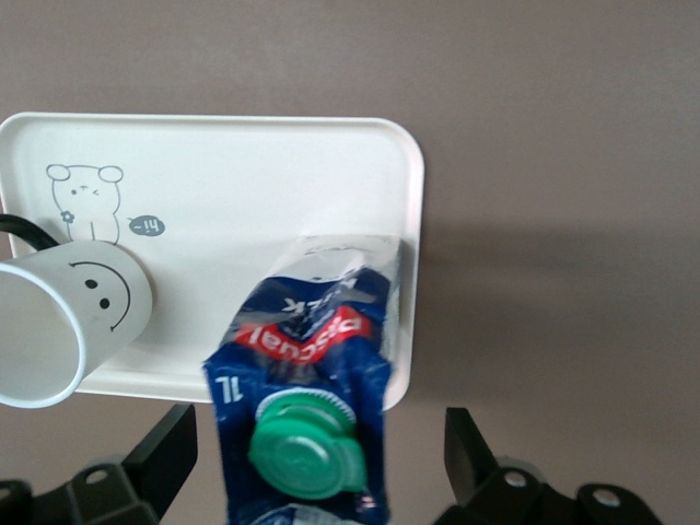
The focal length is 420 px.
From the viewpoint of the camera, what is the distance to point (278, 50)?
0.279 metres

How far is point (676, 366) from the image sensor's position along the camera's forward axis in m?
0.309

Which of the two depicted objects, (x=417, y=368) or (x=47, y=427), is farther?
(x=47, y=427)

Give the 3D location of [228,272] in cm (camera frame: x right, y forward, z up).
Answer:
(-9.5, 32.2, -0.7)

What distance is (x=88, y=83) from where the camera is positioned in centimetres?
29.6

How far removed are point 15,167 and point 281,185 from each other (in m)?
0.203

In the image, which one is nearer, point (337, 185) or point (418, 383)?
point (337, 185)

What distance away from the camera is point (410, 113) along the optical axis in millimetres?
282

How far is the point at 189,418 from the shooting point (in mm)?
145

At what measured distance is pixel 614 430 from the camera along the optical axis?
1.072 feet

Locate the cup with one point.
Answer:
[67,324]

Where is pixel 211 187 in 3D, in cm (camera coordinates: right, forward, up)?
(-10.2, 30.6, 5.6)

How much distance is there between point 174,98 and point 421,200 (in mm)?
186

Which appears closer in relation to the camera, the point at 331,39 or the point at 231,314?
the point at 331,39

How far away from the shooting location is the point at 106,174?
311 millimetres

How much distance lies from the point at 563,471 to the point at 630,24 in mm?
326

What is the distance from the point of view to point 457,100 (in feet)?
0.909

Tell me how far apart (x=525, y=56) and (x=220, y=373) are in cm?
26.2

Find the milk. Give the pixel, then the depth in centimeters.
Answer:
(312, 378), 13.3 centimeters

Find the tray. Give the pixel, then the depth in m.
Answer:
(327, 163), 0.293 m
